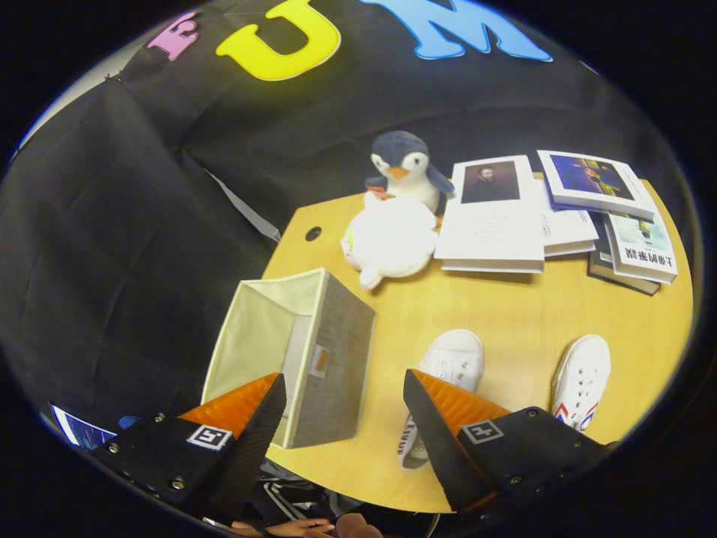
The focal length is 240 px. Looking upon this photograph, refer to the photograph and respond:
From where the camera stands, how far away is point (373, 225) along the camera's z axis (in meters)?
0.408

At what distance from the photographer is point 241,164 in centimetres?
77.5

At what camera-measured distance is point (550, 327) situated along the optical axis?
0.884 feet

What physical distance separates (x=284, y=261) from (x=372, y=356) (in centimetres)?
43.5

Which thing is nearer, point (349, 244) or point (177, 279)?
point (349, 244)

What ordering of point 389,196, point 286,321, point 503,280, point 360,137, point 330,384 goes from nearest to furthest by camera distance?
point 330,384
point 503,280
point 389,196
point 286,321
point 360,137

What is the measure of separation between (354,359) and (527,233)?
329 millimetres

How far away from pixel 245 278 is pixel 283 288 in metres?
0.774

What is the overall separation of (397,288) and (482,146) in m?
0.447

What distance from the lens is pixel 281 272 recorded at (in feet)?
2.214

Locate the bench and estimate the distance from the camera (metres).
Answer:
(516,307), 0.318 metres

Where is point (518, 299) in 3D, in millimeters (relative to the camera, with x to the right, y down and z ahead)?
(252, 51, 323)

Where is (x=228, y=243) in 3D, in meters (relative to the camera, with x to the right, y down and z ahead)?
(-0.575, -0.134, 0.981)

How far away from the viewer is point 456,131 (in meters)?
0.461

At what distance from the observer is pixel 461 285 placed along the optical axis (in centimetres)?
38.9

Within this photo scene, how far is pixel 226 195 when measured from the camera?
3.124 ft

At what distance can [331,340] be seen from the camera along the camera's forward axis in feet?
0.956

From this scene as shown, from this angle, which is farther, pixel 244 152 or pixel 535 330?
pixel 244 152
